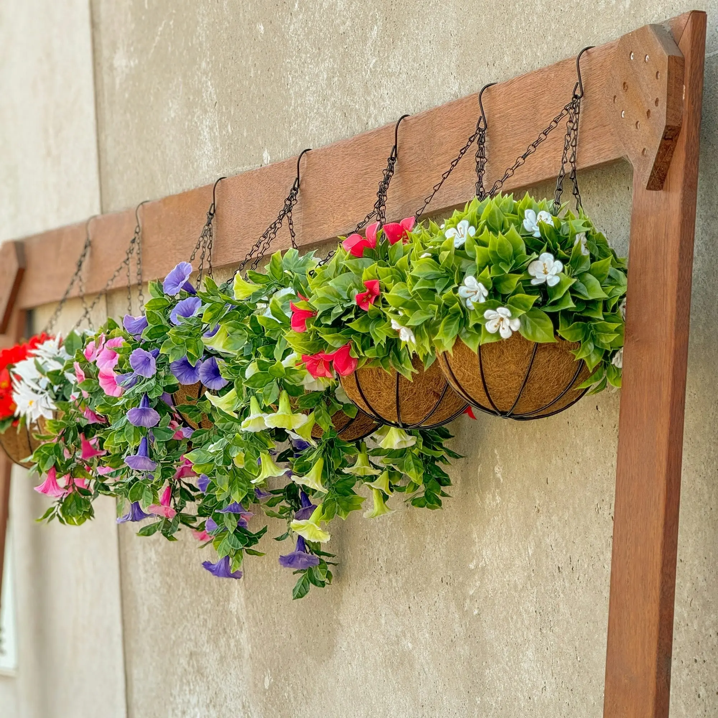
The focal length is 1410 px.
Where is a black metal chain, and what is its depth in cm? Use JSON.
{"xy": [121, 267], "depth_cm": 360.4}
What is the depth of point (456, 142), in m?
2.674
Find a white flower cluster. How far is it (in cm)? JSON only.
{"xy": [36, 380], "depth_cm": 337.0}
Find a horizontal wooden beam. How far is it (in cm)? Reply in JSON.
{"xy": [345, 179], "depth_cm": 291.4}
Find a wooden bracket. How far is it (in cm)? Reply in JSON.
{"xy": [647, 99], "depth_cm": 227.1}
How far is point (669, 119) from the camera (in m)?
2.220
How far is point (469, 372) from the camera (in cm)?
228.5
